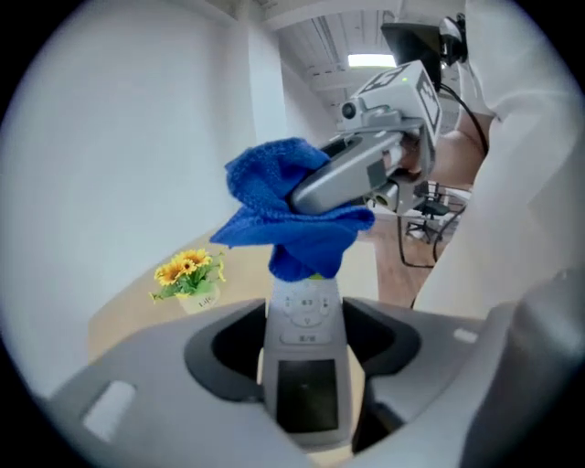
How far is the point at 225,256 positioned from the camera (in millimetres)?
576

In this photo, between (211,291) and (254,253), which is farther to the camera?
(254,253)

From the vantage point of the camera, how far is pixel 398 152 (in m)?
0.090

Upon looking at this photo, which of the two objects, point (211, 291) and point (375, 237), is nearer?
point (211, 291)

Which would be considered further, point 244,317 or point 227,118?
point 227,118

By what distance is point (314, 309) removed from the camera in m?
0.098

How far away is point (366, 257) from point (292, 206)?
480 millimetres

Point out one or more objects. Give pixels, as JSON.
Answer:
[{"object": "blue cloth", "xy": [274, 196]}, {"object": "grey remote control", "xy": [305, 366]}]

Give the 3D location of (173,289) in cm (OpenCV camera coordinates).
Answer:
(-29.3, 13.8, 25.3)

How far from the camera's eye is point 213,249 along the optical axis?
63.2 centimetres

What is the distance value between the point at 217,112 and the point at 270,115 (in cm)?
40.1

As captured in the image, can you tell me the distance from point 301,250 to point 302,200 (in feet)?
0.110

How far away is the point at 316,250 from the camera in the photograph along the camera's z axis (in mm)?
95

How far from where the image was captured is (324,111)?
8.942ft

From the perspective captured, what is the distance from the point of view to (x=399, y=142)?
8.5cm

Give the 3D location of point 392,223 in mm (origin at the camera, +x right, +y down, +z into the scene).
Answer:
(1694, -149, 2096)

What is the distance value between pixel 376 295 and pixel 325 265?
0.333 meters

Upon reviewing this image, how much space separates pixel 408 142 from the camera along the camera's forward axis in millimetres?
86
